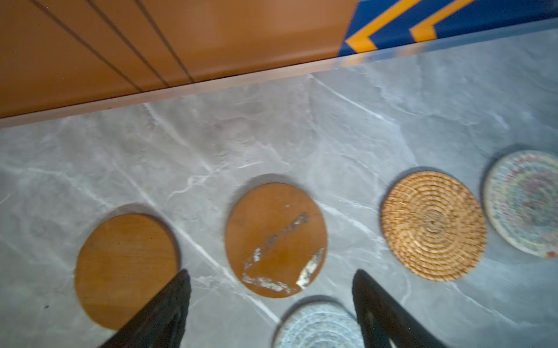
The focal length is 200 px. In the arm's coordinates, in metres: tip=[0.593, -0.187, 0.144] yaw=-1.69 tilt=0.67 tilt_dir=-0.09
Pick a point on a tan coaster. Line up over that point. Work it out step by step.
Tan coaster: at (433, 219)
Spot straight below the gripper: (273, 245)
Offset right in the image: about 0.172 m
Offset up in the image: about 0.023 m
Image right, in the arm's axes = (cos(yaw), sin(yaw)) = (cos(-1.69), sin(-1.69)) = (-0.119, -0.993)
Image up, in the arm's axes = (-sin(yaw), cos(yaw)) = (0.993, -0.119)
Move = offset right * image right + offset up * image up = 0.172 * (-0.119, -0.993) + 0.023 * (0.993, -0.119) = (0.002, -0.174) m
New position = tip + move = (0.593, -0.187) + (0.002, -0.174) = (0.595, -0.361) m
Length of the move = sqrt(0.002^2 + (-0.174)^2) = 0.174 m
Already lined up (within 0.02 m)? 0.174 >= 0.02, so no
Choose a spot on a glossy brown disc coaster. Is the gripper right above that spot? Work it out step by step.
Glossy brown disc coaster: at (276, 233)
Spot straight below the gripper: (273, 245)
Offset right in the image: about 0.003 m
Offset up in the image: about 0.010 m
Image right, in the arm's axes = (cos(yaw), sin(yaw)) = (cos(-1.69), sin(-1.69)) = (-0.119, -0.993)
Image up, in the arm's axes = (-sin(yaw), cos(yaw)) = (0.993, -0.119)
Move = offset right * image right + offset up * image up = 0.003 * (-0.119, -0.993) + 0.010 * (0.993, -0.119) = (0.010, -0.004) m
New position = tip + move = (0.593, -0.187) + (0.010, -0.004) = (0.603, -0.191) m
Length of the move = sqrt(0.010^2 + (-0.004)^2) = 0.011 m
Lined up (within 0.02 m)? 0.011 < 0.02, so yes
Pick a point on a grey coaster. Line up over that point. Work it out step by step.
Grey coaster: at (320, 325)
Spot straight below the gripper: (273, 245)
Offset right in the image: about 0.048 m
Offset up in the image: about -0.076 m
Image right, in the arm's axes = (cos(yaw), sin(yaw)) = (cos(-1.69), sin(-1.69)) = (-0.119, -0.993)
Image up, in the arm's axes = (-sin(yaw), cos(yaw)) = (0.993, -0.119)
Move = offset right * image right + offset up * image up = 0.048 * (-0.119, -0.993) + (-0.076) * (0.993, -0.119) = (-0.081, -0.039) m
New position = tip + move = (0.593, -0.187) + (-0.081, -0.039) = (0.512, -0.226) m
Length of the move = sqrt((-0.081)^2 + (-0.039)^2) = 0.090 m
Already lined up (within 0.02 m)? 0.090 >= 0.02, so no
